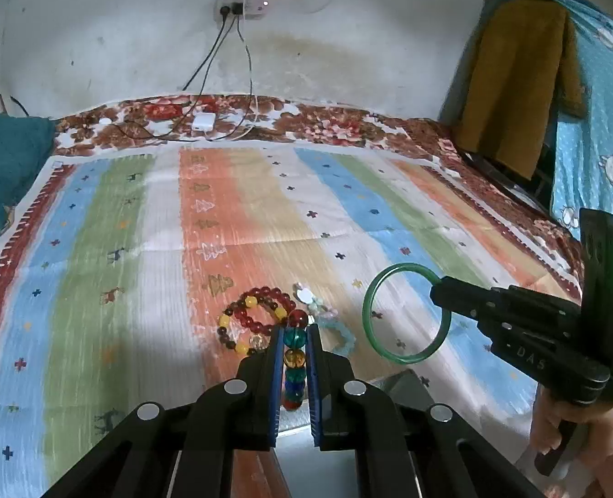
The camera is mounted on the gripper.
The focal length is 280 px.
Which one is more in the foreground, pixel (493, 76) or pixel (467, 372)? Answer in a sentence.
Answer:
Pixel (467, 372) is in front.
Pixel (137, 65) is how far from the camera? No need to be exact. Answer in a sentence.
Answer:
I'd estimate 703 millimetres.
Depth to pixel (259, 468), please. No need to be exact. Tell me briefly.
Answer:
Looks like 183 millimetres.
Less than 800 millimetres from the camera: is that where pixel (184, 163) is? (yes/no)
Answer:
yes
